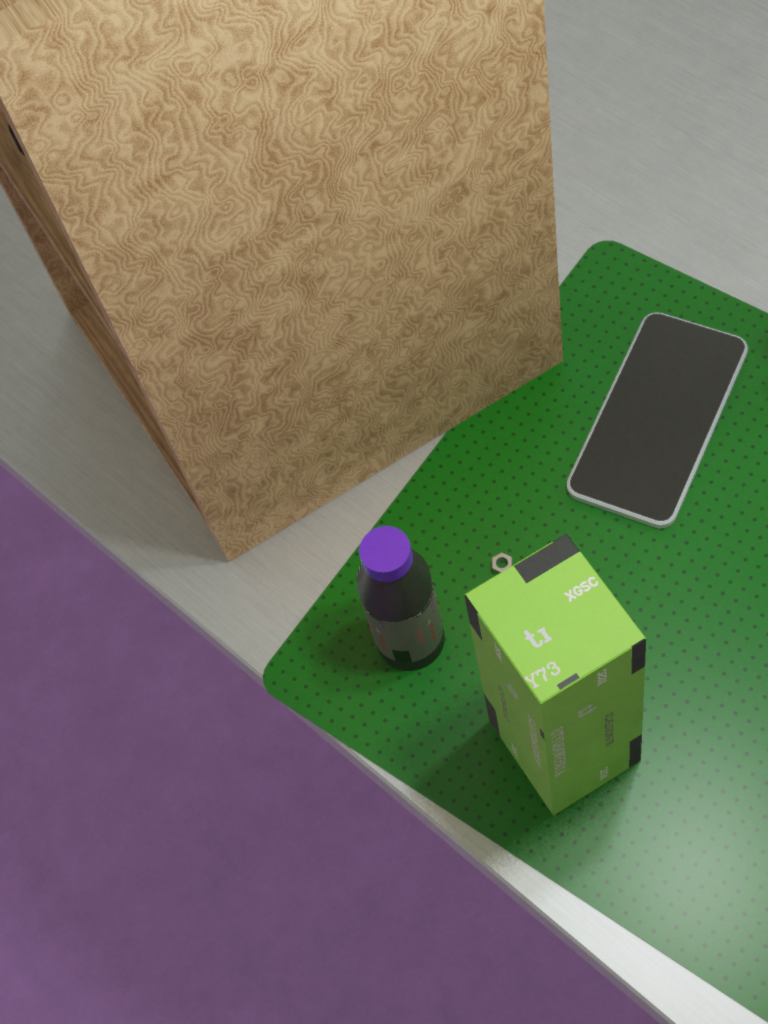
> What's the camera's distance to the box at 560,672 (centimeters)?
80.6 cm.
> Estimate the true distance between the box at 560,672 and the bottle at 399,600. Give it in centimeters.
15.7 cm.
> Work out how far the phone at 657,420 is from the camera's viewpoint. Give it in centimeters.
107.9 cm.
